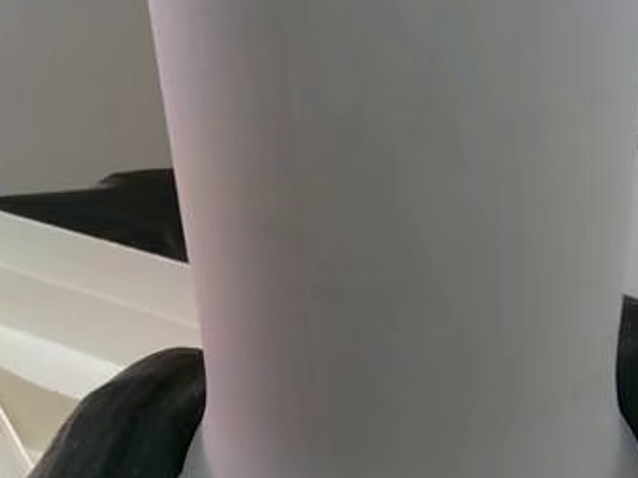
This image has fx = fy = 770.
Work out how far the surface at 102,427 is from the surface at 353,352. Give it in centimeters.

Somewhere around 2.7 cm.

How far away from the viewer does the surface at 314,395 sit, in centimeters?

It's about 5.6 cm away.

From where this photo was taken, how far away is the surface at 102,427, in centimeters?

6.7 cm from the camera.

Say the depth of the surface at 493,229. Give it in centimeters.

Roughly 5.4 cm from the viewpoint.

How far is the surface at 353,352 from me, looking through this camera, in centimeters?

Approximately 5.5 cm.

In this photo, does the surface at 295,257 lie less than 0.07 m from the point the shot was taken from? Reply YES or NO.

YES

